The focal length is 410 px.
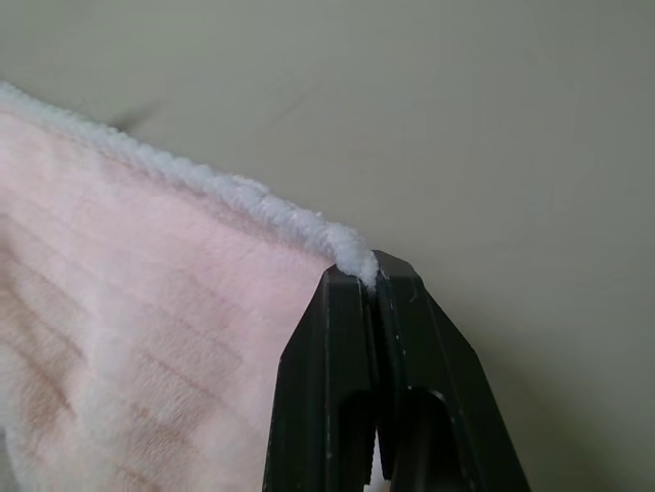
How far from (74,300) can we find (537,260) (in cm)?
15.6

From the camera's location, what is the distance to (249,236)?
0.379 feet

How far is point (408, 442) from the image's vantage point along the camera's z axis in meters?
0.06

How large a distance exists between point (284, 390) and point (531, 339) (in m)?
0.09

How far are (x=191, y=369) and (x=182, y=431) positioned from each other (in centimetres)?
1.6

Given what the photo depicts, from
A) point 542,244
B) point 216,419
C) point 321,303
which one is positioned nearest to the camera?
point 321,303

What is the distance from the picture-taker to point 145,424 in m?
0.11

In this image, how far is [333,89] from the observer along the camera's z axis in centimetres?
22.3

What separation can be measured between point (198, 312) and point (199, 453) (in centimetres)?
3.7

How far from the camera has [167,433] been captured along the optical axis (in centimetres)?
10.7

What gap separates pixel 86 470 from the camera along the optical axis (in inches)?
4.28

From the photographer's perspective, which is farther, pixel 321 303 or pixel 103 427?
pixel 103 427

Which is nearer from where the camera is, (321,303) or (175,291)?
(321,303)

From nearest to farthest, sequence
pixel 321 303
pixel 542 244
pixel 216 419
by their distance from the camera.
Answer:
pixel 321 303 → pixel 216 419 → pixel 542 244

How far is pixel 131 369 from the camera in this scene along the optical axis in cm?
11.5

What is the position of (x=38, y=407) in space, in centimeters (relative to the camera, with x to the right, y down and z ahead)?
(-8.6, 4.9, 12.0)

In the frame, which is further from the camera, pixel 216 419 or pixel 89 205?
pixel 89 205

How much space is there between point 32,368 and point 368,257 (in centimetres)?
11.5

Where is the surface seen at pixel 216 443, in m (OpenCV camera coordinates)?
(-0.027, 0.051, 0.102)

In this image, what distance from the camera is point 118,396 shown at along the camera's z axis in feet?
0.37

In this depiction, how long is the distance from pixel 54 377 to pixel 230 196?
79 millimetres

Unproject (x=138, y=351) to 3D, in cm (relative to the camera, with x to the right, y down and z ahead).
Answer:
(-5.3, 3.1, 11.6)

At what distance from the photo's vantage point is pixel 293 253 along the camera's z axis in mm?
108
